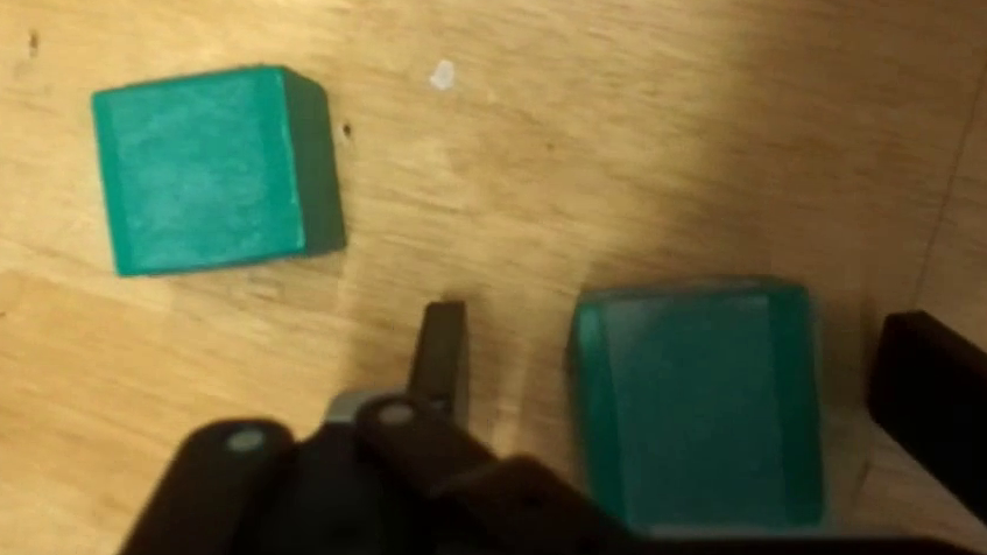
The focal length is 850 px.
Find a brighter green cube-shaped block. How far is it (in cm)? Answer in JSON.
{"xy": [204, 173], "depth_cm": 14.4}
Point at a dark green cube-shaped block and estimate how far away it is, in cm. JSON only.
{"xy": [700, 404], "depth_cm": 13.5}
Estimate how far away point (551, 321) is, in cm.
16.5
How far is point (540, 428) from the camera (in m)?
0.166
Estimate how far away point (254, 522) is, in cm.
9.5
